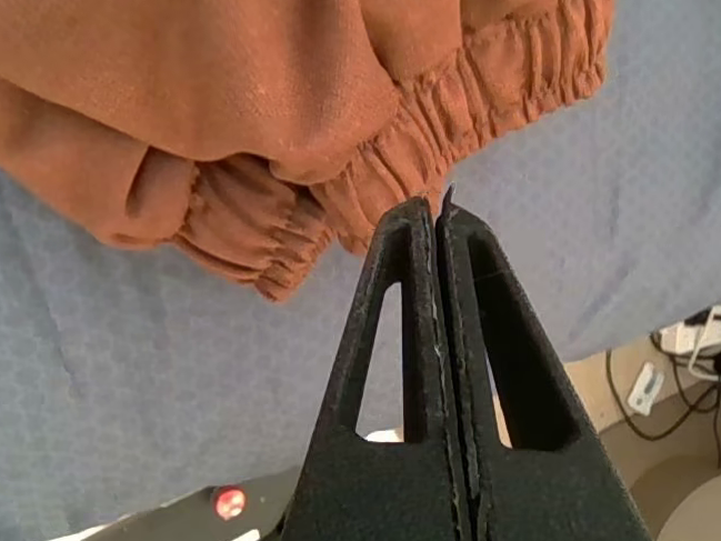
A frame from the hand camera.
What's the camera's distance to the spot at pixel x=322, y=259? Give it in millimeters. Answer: Approx. 240 mm
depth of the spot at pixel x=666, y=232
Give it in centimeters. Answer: Approx. 31.2 cm
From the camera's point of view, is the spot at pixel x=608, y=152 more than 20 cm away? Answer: Yes
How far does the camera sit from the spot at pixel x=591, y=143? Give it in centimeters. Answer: Approx. 26.9 cm
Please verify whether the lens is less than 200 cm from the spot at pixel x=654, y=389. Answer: Yes
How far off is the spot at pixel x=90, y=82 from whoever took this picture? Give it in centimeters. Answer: Approx. 15.1 cm
